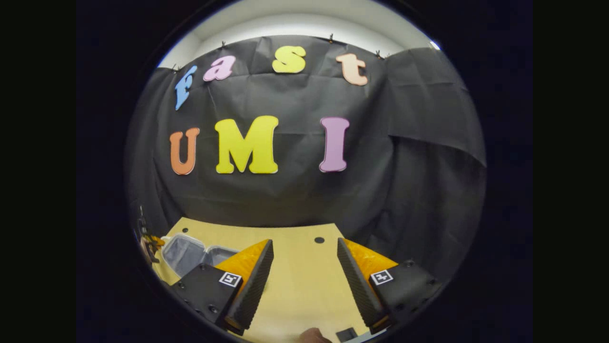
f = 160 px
Find the yellow wooden table. Give the pixel, then the depth in cm. It may not be in the frame, in which case answer missing. (299,286), 46 centimeters
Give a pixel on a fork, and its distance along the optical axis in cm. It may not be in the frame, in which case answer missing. missing
